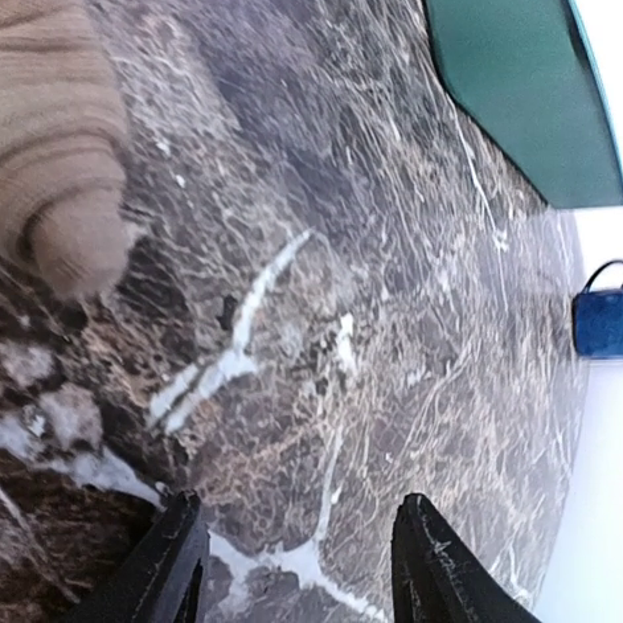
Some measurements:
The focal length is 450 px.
Question: The distance from the gripper fingertips to the green plastic tray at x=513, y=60 is what?
Answer: Approximately 22.4cm.

Question: wrist camera: gripper needs up or down to point at the tan-brown fabric sock at x=20, y=110?
Answer: Up.

Question: do i go right to grab the tan-brown fabric sock at x=20, y=110?
Answer: No.

Question: What's the distance to the tan-brown fabric sock at x=20, y=110 from the camera position?
Answer: Approximately 4.5cm.

